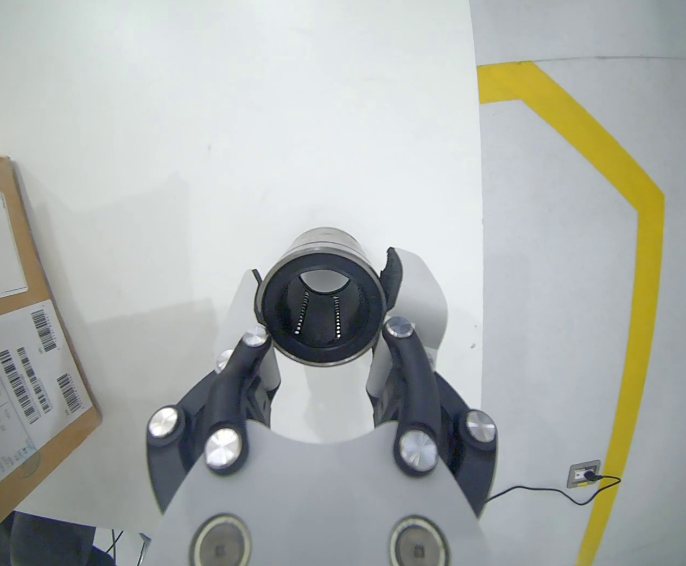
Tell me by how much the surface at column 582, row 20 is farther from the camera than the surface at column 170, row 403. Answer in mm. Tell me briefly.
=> Just about 378 mm.
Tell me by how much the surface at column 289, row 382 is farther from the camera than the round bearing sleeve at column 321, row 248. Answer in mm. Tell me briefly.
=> Just about 106 mm.
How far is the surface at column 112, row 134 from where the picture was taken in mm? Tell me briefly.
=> Estimated at 156 mm.
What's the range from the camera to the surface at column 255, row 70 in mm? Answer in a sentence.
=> I'd say 145 mm.
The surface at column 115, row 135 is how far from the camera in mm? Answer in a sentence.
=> The surface at column 115, row 135 sits about 156 mm away.
